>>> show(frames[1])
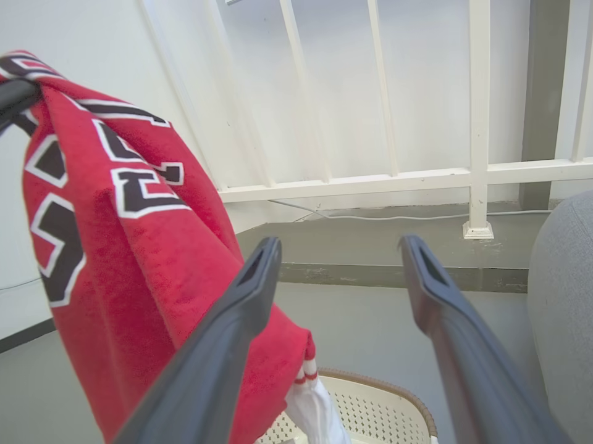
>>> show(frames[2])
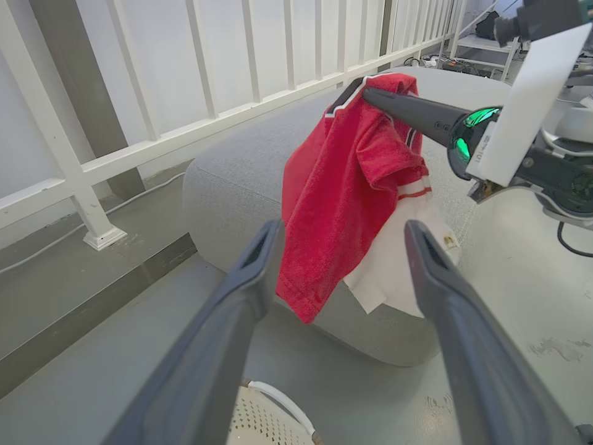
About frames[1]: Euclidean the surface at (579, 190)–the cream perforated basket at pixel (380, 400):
84.2 cm.
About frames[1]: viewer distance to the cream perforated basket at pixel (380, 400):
43.1 cm.
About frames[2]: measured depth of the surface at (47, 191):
64.3 cm.
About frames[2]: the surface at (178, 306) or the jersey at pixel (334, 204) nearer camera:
The jersey at pixel (334, 204).
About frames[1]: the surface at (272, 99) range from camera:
104.2 cm.
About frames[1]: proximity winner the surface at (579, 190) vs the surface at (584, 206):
The surface at (584, 206).
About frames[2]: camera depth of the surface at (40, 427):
53.5 cm.
